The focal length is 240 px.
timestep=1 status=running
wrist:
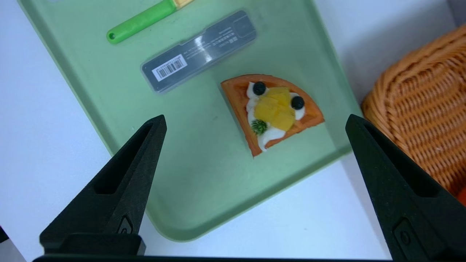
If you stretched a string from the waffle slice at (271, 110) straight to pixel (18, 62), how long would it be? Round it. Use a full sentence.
Measured point to point, the waffle slice at (271, 110) and pixel (18, 62) are 25 cm apart.
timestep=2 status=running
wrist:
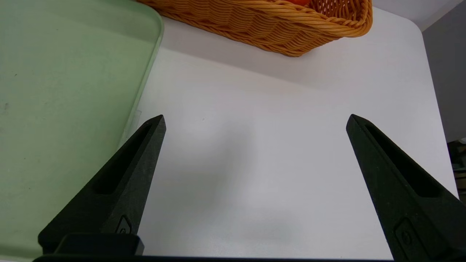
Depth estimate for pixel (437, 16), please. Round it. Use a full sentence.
Seen from the camera, pixel (437, 16) lies at a depth of 41 cm.
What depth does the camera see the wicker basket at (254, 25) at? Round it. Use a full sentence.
In this image, the depth of the wicker basket at (254, 25) is roughly 26 cm.
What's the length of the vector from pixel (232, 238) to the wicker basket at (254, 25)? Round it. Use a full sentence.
The distance from pixel (232, 238) to the wicker basket at (254, 25) is 22 cm.
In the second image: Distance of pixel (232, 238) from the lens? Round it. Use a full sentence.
The depth of pixel (232, 238) is 21 cm.
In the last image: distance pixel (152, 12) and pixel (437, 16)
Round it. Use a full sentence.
A straight line from pixel (152, 12) to pixel (437, 16) would be 48 cm long.
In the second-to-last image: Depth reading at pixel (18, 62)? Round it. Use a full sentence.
The range from the camera to pixel (18, 62) is 23 cm.
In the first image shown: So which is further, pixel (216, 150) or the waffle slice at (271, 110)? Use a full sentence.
Ranking pixel (216, 150) and the waffle slice at (271, 110) by depth, the farther comes out as pixel (216, 150).
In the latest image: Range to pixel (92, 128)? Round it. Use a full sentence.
The camera is separated from pixel (92, 128) by 22 cm.
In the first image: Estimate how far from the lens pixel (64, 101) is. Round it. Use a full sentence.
The distance from the camera to pixel (64, 101) is 24 cm.
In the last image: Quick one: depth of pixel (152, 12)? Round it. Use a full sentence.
Pixel (152, 12) sits 27 cm from the camera.
